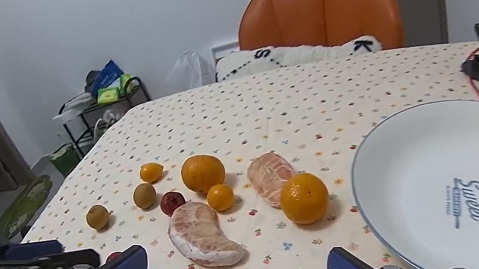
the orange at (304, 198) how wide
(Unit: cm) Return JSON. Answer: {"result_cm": 4}
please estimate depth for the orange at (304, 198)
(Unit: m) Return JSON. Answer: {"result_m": 0.24}
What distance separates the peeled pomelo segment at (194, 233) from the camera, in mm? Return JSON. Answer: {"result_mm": 260}
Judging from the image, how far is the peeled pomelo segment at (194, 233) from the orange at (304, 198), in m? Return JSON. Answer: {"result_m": 0.09}
